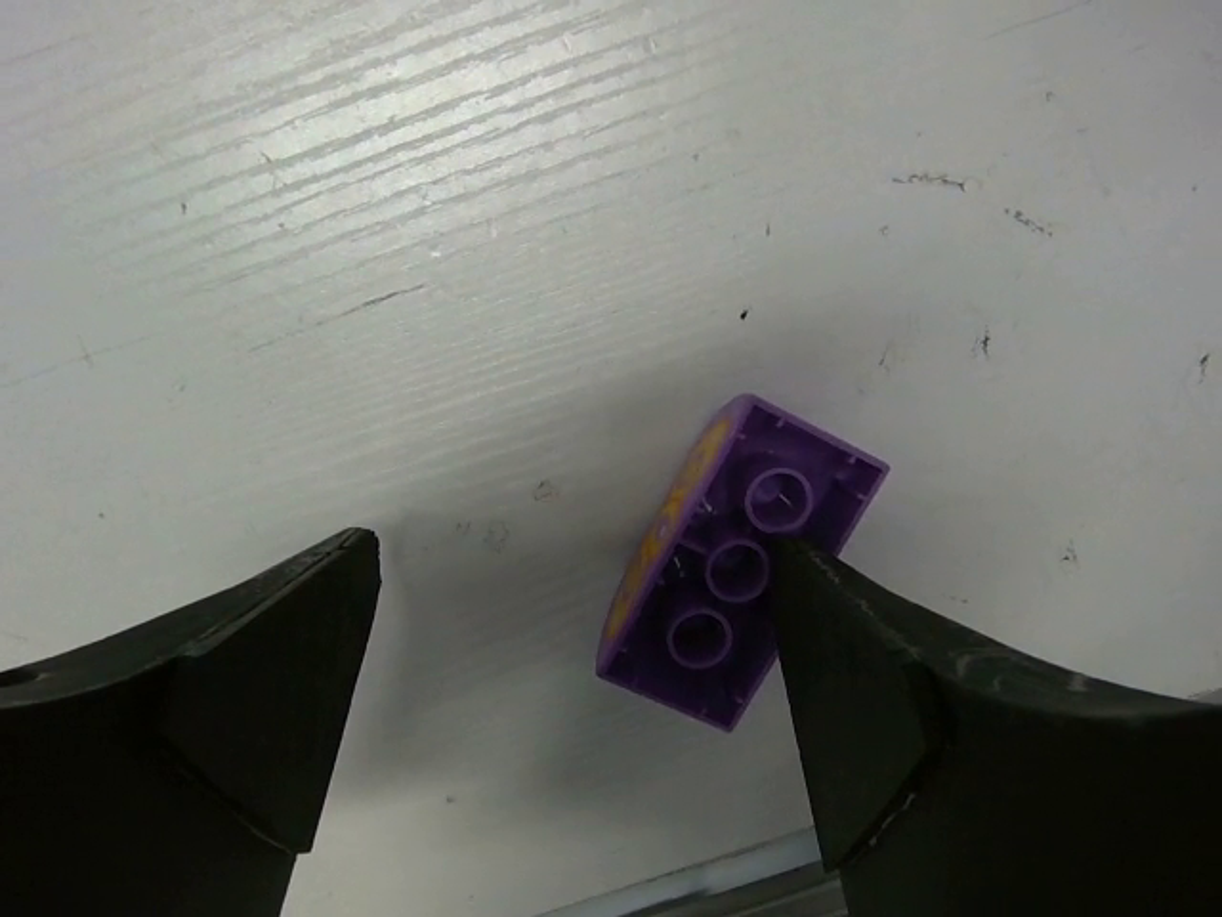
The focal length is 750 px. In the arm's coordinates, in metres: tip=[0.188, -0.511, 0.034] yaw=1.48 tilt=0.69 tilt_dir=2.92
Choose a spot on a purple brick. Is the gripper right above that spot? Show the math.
Purple brick: pixel (690, 644)
Spot straight below the gripper: (565, 526)
Offset right in the picture ≈ 0.024 m
Offset up in the picture ≈ -0.019 m
Picture right, in the arm's axes = (cos(yaw), sin(yaw)) = (cos(1.48), sin(1.48)) = (0.091, 0.996)
Picture up, in the arm's axes = (-sin(yaw), cos(yaw)) = (-0.996, 0.091)
Move = offset right · picture right + offset up · picture up = 0.024 · (0.091, 0.996) + (-0.019) · (-0.996, 0.091) = (0.021, 0.022) m
Goal = tip + move = (0.188, -0.511) + (0.021, 0.022) = (0.209, -0.489) m
Length of the move = √(0.021² + 0.022²) = 0.030 m
Lined up (within 0.02 m)? 0.030 ≥ 0.02, so no
